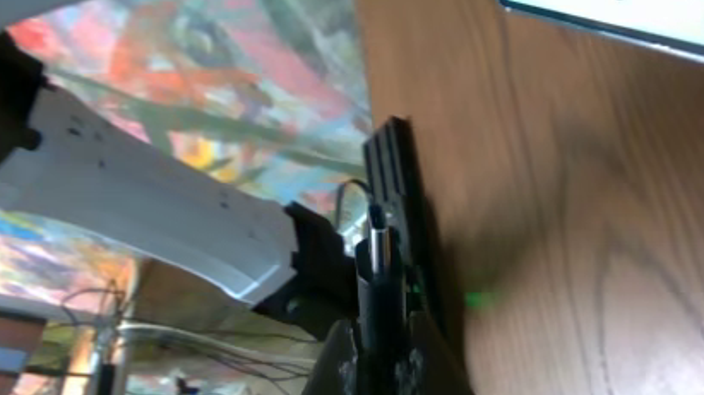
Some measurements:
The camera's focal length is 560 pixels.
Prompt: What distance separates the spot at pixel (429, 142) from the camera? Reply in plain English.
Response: Somewhere near 567 mm.

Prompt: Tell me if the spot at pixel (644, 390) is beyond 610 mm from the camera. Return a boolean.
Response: False

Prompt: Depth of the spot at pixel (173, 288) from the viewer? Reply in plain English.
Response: It's roughly 1536 mm from the lens.

